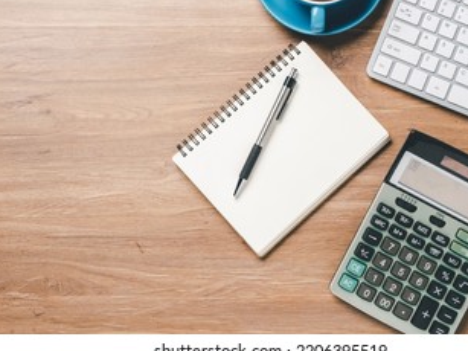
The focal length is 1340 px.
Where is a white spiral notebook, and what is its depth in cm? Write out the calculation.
Pixel: (288, 148)
Edges: (214, 205), (348, 90)
Apparent size = √((348 - 214)² + (205 - 90)²) = 177 px
True size ≈ 18.0 cm
Depth = focal length × true size / apparent size = 1340 × 18.0 / 177 = 136.3 cm
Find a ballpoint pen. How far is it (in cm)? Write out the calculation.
Pixel: (267, 127)
Edges: (234, 196), (296, 69)
Apparent size = √((296 - 234)² + (196 - 69)²) = 141 px
True size ≈ 14.4 cm
Depth = focal length × true size / apparent size = 1340 × 14.4 / 141 = 136.9 cm
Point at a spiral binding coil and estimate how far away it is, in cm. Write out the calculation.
Pixel: (237, 99)
Edges: (180, 153), (296, 48)
Apparent size = √((296 - 180)² + (153 - 48)²) = 156 px
True size ≈ 16.1 cm
Depth = focal length × true size / apparent size = 1340 × 16.1 / 156 = 138.3 cm
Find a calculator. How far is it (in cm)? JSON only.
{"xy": [429, 238], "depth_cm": 134.9}
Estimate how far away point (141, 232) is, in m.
1.383
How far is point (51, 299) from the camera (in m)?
1.388
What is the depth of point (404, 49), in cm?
135.9
